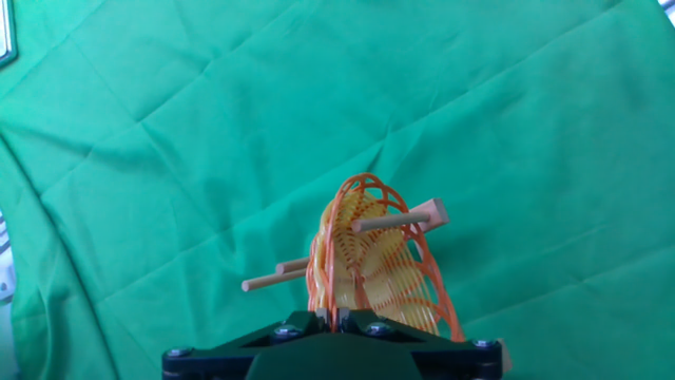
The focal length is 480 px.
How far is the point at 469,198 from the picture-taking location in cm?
41.7

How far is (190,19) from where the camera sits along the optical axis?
56.4 centimetres

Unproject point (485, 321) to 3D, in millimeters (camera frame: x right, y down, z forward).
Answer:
(123, 115, 406)

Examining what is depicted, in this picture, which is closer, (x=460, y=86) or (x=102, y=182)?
(x=460, y=86)

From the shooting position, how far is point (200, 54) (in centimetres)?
55.6

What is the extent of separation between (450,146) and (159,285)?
0.37 m

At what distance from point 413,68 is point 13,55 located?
1.997 feet

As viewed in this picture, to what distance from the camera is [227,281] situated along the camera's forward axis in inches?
20.60

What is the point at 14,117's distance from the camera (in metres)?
0.69

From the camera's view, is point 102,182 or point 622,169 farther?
point 102,182

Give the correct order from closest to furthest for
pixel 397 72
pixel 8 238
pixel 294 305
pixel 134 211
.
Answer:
pixel 397 72, pixel 294 305, pixel 134 211, pixel 8 238

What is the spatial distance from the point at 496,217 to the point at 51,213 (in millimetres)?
573

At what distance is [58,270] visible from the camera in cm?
59.6

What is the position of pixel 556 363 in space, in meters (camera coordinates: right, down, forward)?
(0.172, 0.142, 0.381)

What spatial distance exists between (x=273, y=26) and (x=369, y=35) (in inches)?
4.49

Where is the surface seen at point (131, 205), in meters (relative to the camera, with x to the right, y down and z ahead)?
(-0.258, 0.024, 0.589)

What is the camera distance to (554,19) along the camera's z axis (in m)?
0.40

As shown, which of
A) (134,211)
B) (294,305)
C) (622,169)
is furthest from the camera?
(134,211)

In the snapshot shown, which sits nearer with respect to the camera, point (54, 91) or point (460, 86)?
point (460, 86)

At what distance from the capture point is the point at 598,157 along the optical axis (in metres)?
0.38

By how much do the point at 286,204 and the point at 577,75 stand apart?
0.958 ft

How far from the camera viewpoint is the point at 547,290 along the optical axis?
0.39 meters
